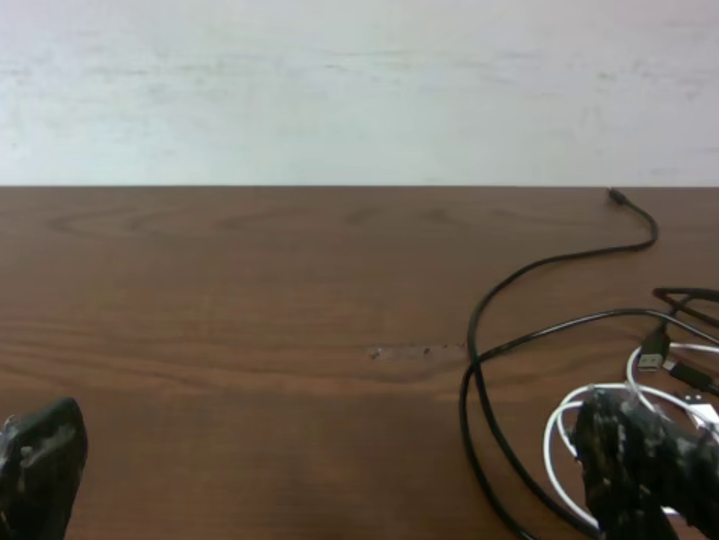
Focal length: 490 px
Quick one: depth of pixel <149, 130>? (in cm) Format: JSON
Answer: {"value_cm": 57.1}
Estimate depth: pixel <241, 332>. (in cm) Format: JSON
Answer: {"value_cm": 37.2}
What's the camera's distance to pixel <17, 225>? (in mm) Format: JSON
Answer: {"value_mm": 510}
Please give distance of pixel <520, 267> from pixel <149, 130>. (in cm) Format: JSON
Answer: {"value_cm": 44.7}
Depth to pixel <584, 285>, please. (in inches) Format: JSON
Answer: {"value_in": 17.3}
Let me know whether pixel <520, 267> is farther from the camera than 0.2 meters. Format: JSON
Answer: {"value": true}
